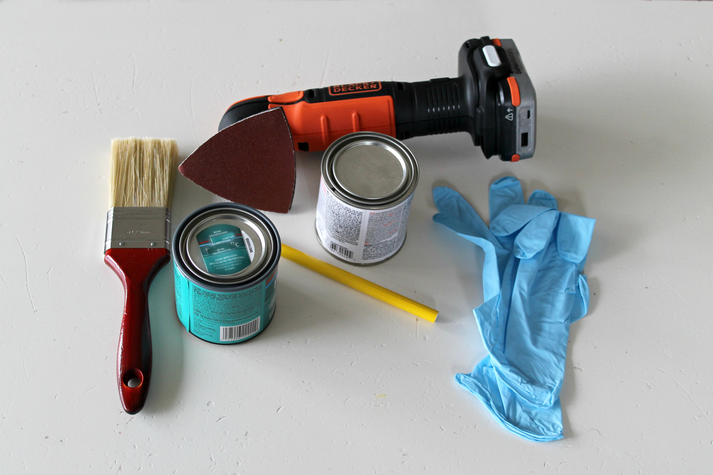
- How wide must the gripper open to fit around the yellow stir stick, in mm? Number only.
= 10
- how wide would u say the blue nitrile glove is
(Unit: mm) Number only.
= 90
- Give me the range from the camera to the cordless detail sander. (Unit: mm) Number only.
= 775
